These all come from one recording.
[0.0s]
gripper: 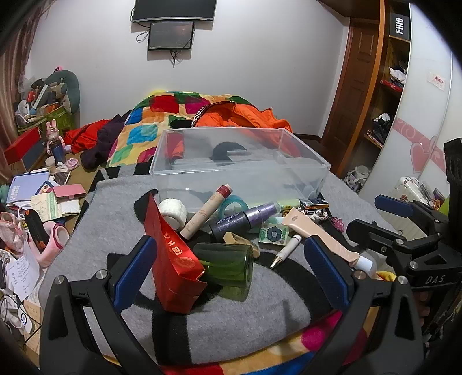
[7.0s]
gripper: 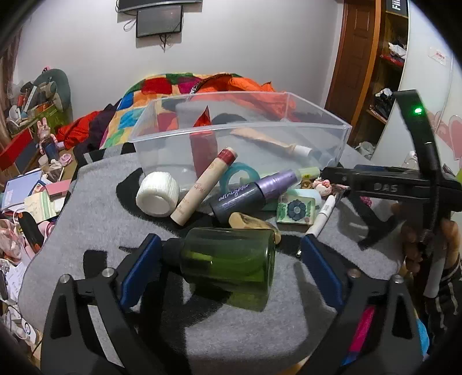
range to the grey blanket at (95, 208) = 160 millimeters
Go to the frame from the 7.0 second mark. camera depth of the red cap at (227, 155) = 158 millimeters
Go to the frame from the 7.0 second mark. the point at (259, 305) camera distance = 100 millimeters
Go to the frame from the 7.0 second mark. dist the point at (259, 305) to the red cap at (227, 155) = 125 millimeters
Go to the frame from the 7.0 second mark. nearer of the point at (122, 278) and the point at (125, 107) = the point at (122, 278)
